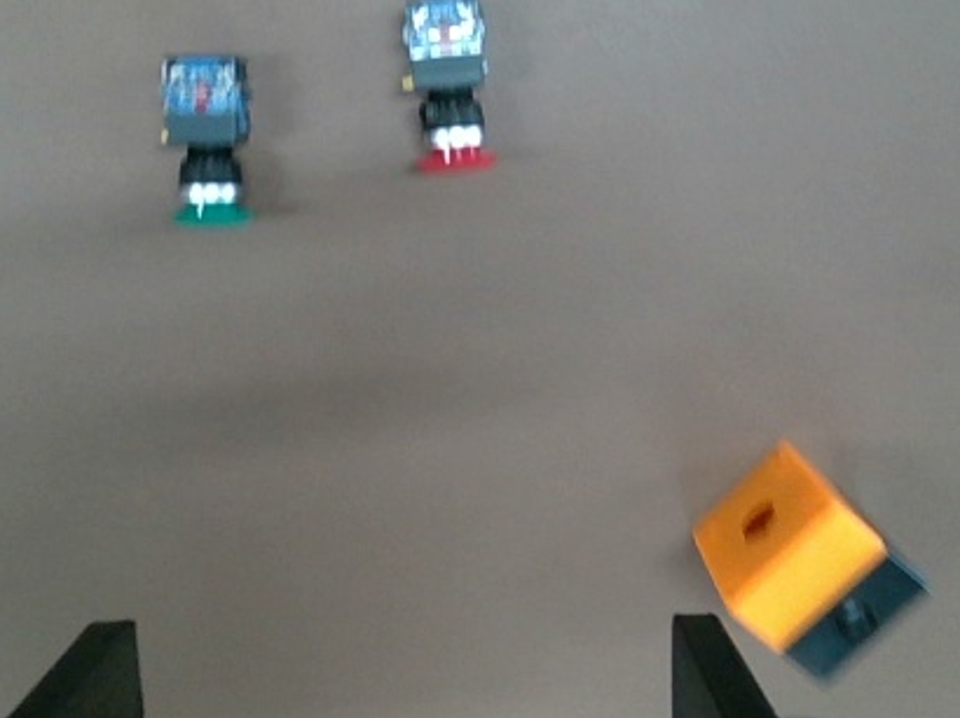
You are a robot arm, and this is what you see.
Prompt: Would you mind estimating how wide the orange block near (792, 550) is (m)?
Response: 0.094

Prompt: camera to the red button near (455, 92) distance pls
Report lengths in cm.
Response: 42.0

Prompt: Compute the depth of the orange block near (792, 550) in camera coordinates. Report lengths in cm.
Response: 41.6

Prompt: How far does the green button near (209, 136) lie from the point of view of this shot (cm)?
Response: 41.9

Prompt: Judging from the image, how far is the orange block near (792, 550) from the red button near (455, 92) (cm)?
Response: 26.3

